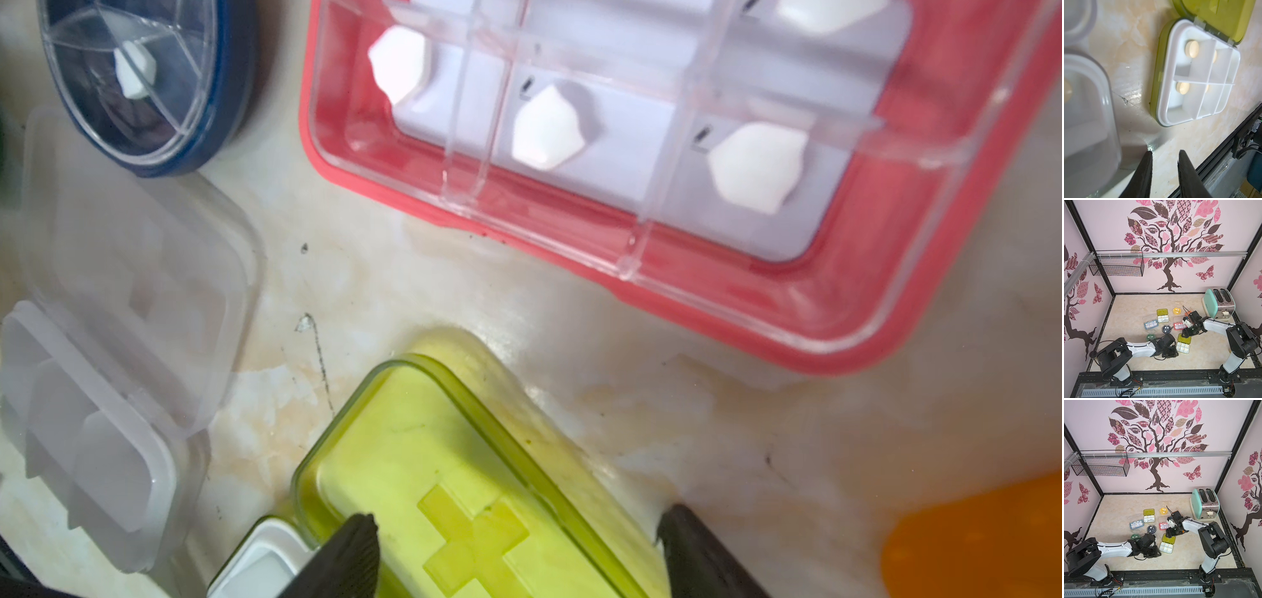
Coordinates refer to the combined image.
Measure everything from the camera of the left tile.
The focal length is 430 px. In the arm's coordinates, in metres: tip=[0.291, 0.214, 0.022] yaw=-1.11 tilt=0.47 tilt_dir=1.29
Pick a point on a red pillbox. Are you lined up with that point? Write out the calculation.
Red pillbox: pixel (649, 121)
Spot straight below the gripper: (543, 501)
Error right in the image ≈ 0.022 m
Error up in the image ≈ 0.083 m
Image right, in the arm's axes = (cos(yaw), sin(yaw)) = (cos(-1.11), sin(-1.11)) = (0.445, -0.896)
Image up, in the arm's axes = (-sin(yaw), cos(yaw)) = (0.896, 0.445)
Move = error right · image right + error up · image up = 0.022 · (0.445, -0.896) + 0.083 · (0.896, 0.445) = (0.084, 0.017) m
New position = tip + move = (0.291, 0.214) + (0.084, 0.017) = (0.375, 0.231) m
Distance to move = √(0.084² + 0.017²) = 0.086 m
Lined up (within 0.02 m)? 0.086 ≥ 0.02, so no
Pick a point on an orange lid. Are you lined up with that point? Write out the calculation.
Orange lid: pixel (1015, 572)
Spot straight below the gripper: (543, 501)
Error right in the image ≈ 0.080 m
Error up in the image ≈ 0.015 m (as if seen from straight overhead; perspective puts the point's pixel below the landing spot)
Image right, in the arm's axes = (cos(yaw), sin(yaw)) = (cos(-1.11), sin(-1.11)) = (0.445, -0.896)
Image up, in the arm's axes = (-sin(yaw), cos(yaw)) = (0.896, 0.445)
Move = error right · image right + error up · image up = 0.080 · (0.445, -0.896) + 0.015 · (0.896, 0.445) = (0.049, -0.065) m
New position = tip + move = (0.291, 0.214) + (0.049, -0.065) = (0.340, 0.149) m
Distance to move = √(0.049² + (-0.065)²) = 0.081 m
Lined up (within 0.02 m)? 0.081 ≥ 0.02, so no
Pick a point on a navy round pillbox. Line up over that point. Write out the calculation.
Navy round pillbox: pixel (141, 44)
Spot straight below the gripper: (543, 501)
Error right in the image ≈ -0.116 m
Error up in the image ≈ 0.111 m
Image right, in the arm's axes = (cos(yaw), sin(yaw)) = (cos(-1.11), sin(-1.11)) = (0.445, -0.896)
Image up, in the arm's axes = (-sin(yaw), cos(yaw)) = (0.896, 0.445)
Move = error right · image right + error up · image up = -0.116 · (0.445, -0.896) + 0.111 · (0.896, 0.445) = (0.048, 0.153) m
New position = tip + move = (0.291, 0.214) + (0.048, 0.153) = (0.339, 0.367) m
Distance to move = √(0.048² + 0.153²) = 0.160 m
Lined up before the move (within 0.02 m)? 0.160 ≥ 0.02, so no
